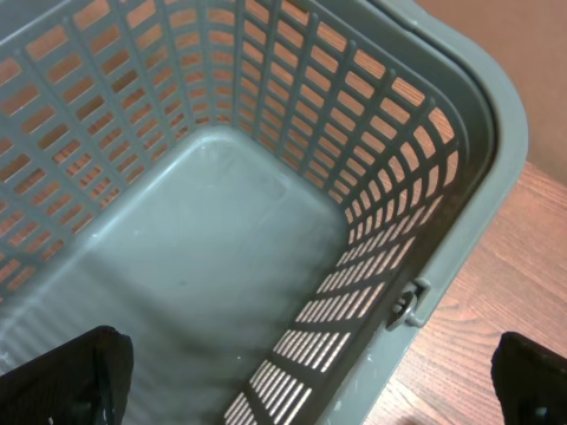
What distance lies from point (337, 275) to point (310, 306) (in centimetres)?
4.4

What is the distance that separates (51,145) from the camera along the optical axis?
0.31 m

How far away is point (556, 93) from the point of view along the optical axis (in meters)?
0.47

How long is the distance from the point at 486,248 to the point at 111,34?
48.5cm

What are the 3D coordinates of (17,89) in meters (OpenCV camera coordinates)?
(-0.172, -0.080, 0.258)

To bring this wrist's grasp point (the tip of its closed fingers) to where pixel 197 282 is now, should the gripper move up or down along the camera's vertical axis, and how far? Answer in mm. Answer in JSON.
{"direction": "down", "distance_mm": 43}

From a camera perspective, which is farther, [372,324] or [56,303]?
[56,303]

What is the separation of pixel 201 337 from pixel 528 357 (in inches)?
14.65

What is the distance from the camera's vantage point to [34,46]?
26.4 centimetres

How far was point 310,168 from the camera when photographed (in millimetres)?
438

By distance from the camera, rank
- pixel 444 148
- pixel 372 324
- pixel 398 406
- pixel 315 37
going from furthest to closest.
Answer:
pixel 398 406, pixel 315 37, pixel 444 148, pixel 372 324

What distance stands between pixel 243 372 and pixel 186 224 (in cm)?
17.2

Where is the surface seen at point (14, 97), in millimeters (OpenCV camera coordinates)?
(-186, -80, 276)

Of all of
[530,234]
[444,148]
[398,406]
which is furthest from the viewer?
[530,234]

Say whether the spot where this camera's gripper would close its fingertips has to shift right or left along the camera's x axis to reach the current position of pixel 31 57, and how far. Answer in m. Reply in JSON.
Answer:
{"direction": "left", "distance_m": 0.164}

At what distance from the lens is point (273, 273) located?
0.43m

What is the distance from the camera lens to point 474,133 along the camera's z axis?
22.2cm

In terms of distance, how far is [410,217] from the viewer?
0.28m

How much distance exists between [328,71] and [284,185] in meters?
0.19

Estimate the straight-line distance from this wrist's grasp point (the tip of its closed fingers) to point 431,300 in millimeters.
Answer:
102

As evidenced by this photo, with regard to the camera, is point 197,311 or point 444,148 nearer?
point 444,148

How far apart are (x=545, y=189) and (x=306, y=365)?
484 millimetres

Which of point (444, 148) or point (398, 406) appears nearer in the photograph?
point (444, 148)

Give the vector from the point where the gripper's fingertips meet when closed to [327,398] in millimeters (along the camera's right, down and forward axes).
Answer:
(15, 49, 74)

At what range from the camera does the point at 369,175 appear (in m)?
0.36

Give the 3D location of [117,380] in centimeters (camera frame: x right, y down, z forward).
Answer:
(-4.1, 4.2, 9.8)

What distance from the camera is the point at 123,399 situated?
0.331 feet
